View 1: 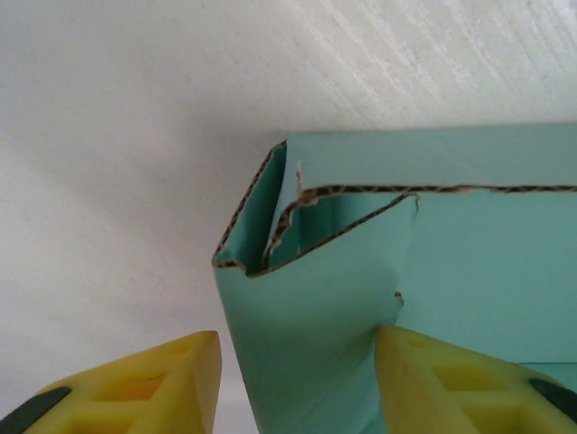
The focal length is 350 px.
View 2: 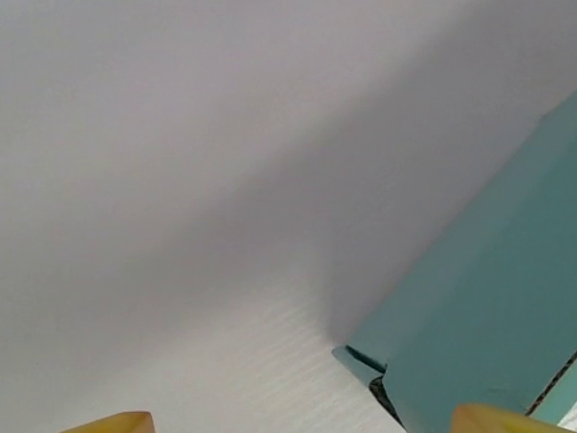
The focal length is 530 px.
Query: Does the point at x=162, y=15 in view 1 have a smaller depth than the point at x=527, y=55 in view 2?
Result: Yes.
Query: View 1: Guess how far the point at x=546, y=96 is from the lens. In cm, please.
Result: Approximately 8.8 cm.
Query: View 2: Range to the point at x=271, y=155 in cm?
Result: Approximately 25.4 cm.
